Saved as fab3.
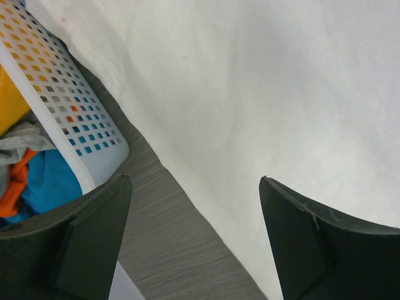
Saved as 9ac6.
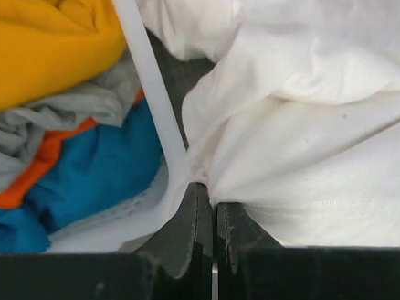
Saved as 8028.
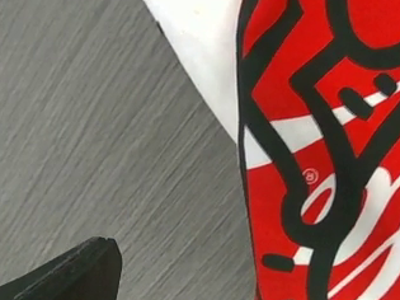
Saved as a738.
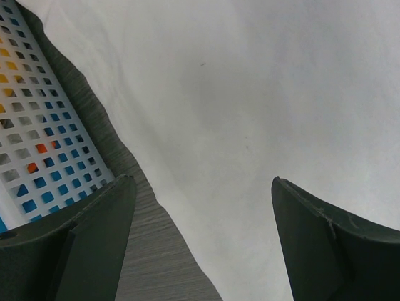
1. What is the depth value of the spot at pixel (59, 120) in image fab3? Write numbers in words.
two hundred four millimetres
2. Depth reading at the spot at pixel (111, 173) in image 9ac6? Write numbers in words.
two hundred forty-three millimetres
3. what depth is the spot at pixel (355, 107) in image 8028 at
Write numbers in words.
one hundred sixty-seven millimetres
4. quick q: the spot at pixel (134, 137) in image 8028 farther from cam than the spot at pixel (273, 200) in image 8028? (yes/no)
yes
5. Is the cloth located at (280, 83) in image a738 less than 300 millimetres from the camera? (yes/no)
yes
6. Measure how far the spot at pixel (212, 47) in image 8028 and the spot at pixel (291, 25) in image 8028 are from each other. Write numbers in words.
thirty-five millimetres
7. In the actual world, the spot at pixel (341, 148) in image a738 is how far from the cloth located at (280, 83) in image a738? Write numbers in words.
fifty-four millimetres
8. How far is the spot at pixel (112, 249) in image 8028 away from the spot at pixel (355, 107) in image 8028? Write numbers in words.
ninety-two millimetres
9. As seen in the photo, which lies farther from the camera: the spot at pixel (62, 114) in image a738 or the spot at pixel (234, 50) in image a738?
the spot at pixel (62, 114) in image a738
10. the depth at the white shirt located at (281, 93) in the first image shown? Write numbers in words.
two hundred seventeen millimetres
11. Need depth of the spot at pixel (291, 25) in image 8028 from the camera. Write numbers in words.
one hundred sixty-eight millimetres
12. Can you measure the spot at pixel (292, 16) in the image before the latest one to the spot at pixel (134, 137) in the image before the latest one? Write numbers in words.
one hundred seven millimetres
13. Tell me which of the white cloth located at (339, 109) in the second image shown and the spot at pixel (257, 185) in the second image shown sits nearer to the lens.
the spot at pixel (257, 185) in the second image shown
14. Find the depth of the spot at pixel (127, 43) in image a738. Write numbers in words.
two hundred eleven millimetres
